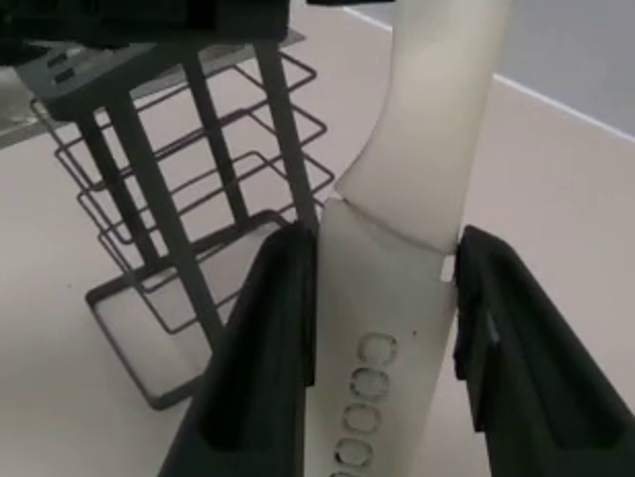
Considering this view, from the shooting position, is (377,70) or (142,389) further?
(377,70)

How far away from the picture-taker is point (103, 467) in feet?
1.15

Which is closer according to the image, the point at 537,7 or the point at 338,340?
the point at 338,340

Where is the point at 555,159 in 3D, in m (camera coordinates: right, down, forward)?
(0.185, -0.061, 0.517)

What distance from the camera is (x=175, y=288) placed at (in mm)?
437

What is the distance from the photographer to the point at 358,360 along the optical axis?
11.6 centimetres

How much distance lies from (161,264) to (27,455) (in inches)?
5.66

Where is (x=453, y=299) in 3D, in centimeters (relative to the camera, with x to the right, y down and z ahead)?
(2.3, 1.0, 11.5)

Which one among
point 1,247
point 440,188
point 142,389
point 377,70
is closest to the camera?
point 440,188

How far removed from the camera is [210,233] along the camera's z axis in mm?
470

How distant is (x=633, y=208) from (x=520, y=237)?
87mm

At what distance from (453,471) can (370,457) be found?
0.23m

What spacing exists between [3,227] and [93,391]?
0.20m

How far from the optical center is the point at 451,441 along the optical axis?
13.61 inches

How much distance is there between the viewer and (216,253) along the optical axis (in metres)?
0.45

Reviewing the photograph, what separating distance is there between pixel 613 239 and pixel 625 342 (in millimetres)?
90

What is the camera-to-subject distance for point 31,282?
462 millimetres

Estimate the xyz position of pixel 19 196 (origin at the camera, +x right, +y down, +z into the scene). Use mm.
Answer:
(-237, -33, 545)

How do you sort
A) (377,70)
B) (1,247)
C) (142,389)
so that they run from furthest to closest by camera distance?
(377,70), (1,247), (142,389)

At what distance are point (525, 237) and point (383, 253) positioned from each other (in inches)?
14.60

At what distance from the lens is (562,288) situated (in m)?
0.42

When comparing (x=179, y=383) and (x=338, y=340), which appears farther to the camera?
(x=179, y=383)

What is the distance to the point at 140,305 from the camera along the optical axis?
0.43 meters
